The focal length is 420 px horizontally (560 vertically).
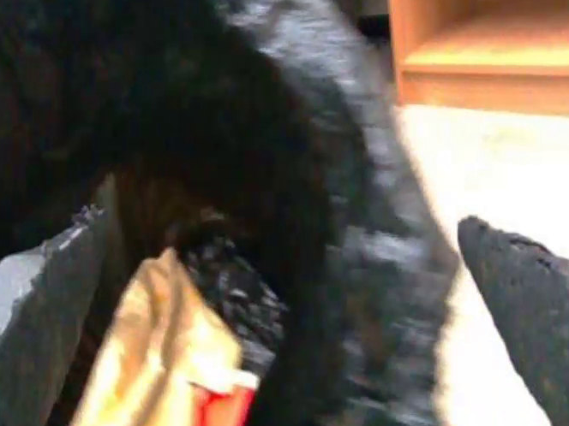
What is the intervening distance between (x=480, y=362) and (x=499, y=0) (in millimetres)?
772

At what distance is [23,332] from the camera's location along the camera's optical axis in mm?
76

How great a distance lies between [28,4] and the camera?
0.197 metres

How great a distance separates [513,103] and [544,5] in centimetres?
23.2

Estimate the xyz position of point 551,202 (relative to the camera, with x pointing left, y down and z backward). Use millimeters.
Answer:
(-338, -10, -564)

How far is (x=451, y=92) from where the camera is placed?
0.826m

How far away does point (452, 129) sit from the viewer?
76.2 cm

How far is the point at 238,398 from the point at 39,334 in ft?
0.577

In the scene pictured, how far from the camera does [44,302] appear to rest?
0.083 m

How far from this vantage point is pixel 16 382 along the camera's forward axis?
7.4cm

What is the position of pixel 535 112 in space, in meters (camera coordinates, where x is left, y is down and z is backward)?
(-0.410, -0.124, -0.730)

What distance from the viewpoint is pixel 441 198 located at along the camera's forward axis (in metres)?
0.630

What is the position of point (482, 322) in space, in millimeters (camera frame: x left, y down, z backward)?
(-208, 88, -459)

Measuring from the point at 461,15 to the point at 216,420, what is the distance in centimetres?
95.0

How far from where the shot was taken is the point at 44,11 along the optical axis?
7.92 inches

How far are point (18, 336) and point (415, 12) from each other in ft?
2.963

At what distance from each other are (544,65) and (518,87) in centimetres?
5.0

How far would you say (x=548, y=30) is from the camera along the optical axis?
77.2 centimetres
